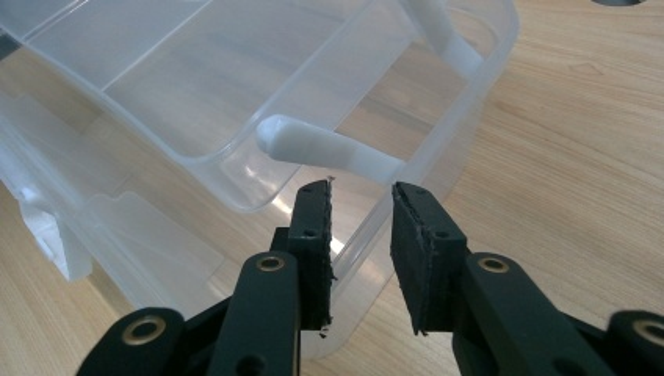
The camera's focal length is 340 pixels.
Depth to the spot at [606, 72], please. Answer in a sentence.
From where the picture was taken, the spot at [606, 72] is about 239 mm away.
How far away does the spot at [119, 300] sit from the point where this was shot? Answer in a sentence.
The distance from the camera to the spot at [119, 300] comes out to 221 mm.
Please report the distance between the lens and the spot at [373, 329]. Answer in a sentence.
In camera coordinates, the spot at [373, 329] has a depth of 184 mm.
Estimate how far from the lens the spot at [334, 85] is. Answer in a sentence.
The camera sees the spot at [334, 85] at a depth of 280 mm.
